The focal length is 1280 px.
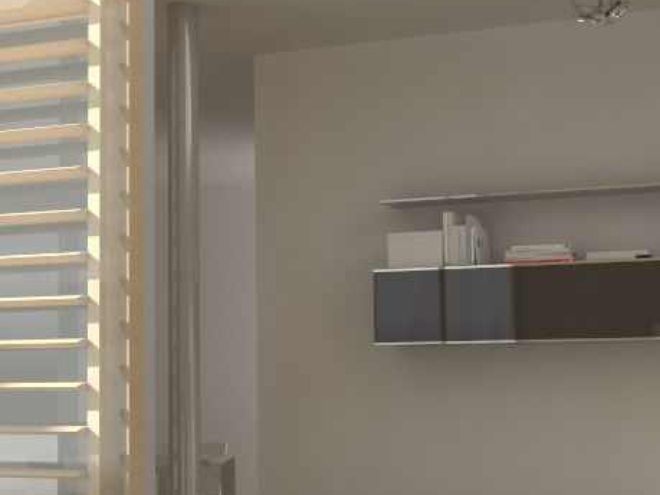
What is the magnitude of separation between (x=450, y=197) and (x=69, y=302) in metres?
1.82

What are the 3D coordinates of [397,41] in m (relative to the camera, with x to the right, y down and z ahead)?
(0.29, -0.91, 5.65)

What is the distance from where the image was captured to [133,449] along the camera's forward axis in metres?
4.49

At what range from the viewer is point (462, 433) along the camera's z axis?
5399 mm

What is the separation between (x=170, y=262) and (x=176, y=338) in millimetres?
299

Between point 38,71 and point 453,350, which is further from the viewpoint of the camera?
point 453,350

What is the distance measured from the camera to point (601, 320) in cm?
496

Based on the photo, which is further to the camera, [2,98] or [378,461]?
[378,461]

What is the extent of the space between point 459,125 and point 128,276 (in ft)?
5.69

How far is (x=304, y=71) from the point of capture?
5.79 metres

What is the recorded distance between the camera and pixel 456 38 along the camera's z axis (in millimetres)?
5565

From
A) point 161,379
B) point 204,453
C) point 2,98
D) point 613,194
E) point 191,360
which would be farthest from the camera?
point 161,379

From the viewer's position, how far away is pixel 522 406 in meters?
5.33

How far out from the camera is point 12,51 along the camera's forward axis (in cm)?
389

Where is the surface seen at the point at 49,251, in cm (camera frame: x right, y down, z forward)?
(-90, 1, 404)

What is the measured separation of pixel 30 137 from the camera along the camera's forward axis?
3965 millimetres

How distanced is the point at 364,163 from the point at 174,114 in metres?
1.03

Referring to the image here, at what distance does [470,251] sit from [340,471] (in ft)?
3.78

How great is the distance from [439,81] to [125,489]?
2275 mm

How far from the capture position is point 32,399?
390cm

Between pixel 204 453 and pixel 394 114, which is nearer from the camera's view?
pixel 394 114

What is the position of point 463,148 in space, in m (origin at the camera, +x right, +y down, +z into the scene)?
(0.57, -0.42, 5.51)

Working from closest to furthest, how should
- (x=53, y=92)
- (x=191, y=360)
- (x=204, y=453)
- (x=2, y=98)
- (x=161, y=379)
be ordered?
(x=2, y=98) < (x=53, y=92) < (x=191, y=360) < (x=204, y=453) < (x=161, y=379)
